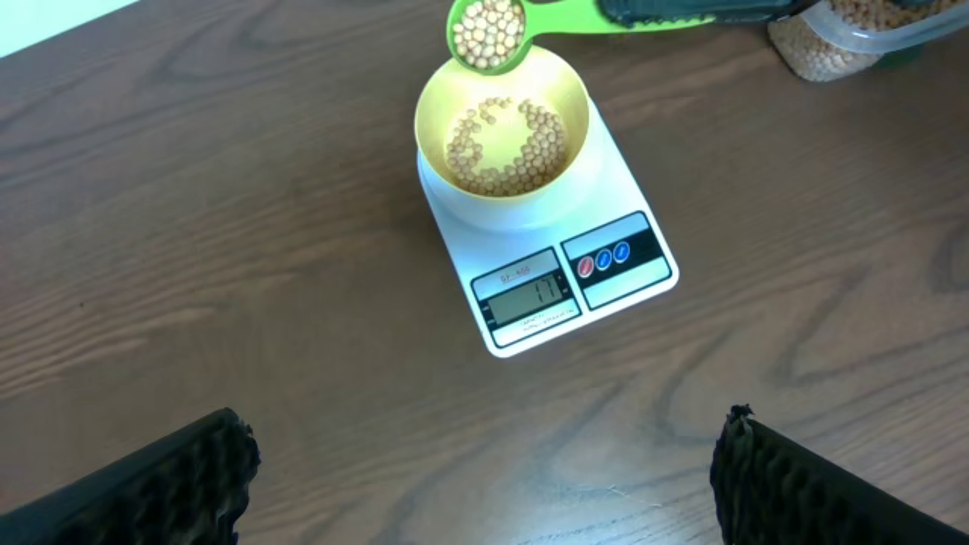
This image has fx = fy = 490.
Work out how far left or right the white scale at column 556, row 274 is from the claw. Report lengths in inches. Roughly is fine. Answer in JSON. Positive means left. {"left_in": -2}
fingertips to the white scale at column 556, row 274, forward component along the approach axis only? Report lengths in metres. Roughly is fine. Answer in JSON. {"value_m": 0.26}
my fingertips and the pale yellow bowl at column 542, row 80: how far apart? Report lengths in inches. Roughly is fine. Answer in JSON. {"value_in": 12}
